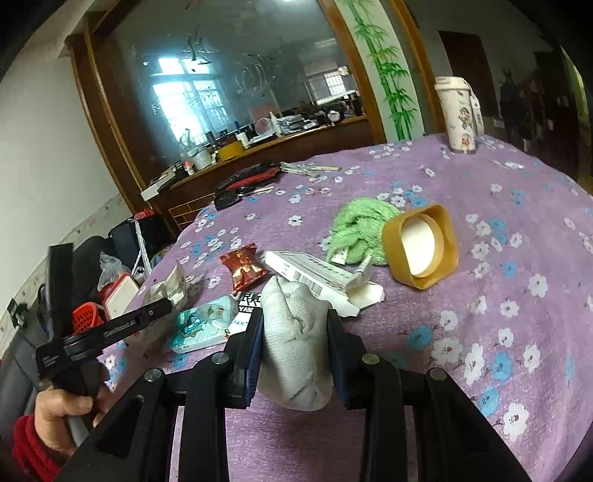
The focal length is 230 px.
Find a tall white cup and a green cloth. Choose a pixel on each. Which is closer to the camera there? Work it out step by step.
Tall white cup: pixel (460, 104), depth ≈ 30.9 cm
Green cloth: pixel (359, 223), depth ≈ 21.4 cm
Compare the depths: 21.4 < 30.9
Answer: green cloth
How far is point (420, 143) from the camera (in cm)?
50.4
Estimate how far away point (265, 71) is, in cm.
72.7
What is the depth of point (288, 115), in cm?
80.9
